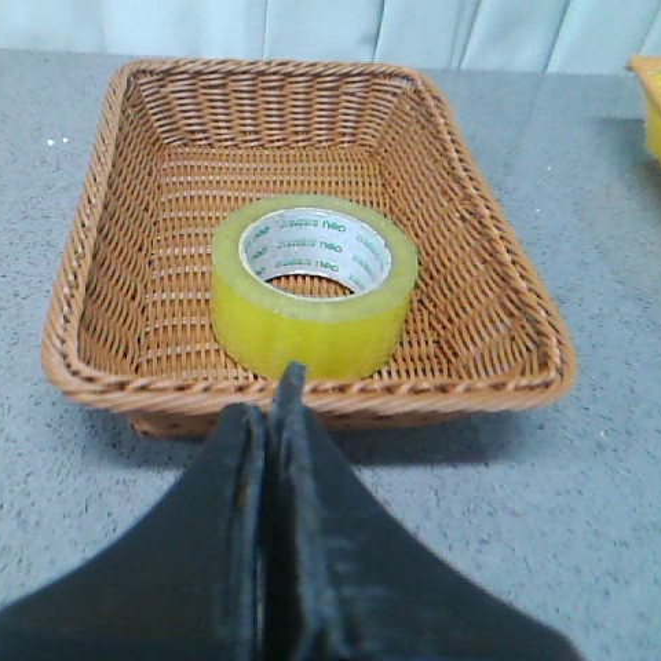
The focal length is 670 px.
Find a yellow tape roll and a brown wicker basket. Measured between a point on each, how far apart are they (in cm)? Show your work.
Yellow tape roll: at (338, 240), depth ≈ 39.8 cm
Brown wicker basket: at (200, 138), depth ≈ 54.0 cm
Offset in the image plane ≈ 13.5 cm
Depth offset = 54.0 - 39.8 = 14.2 cm
Distance = sqrt(offset in the image plane^2 + depth offset^2) = sqrt(13.5^2 + 14.2^2) = 19.6 cm
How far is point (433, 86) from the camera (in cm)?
51.5
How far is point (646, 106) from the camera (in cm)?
55.7
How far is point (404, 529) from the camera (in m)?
0.08
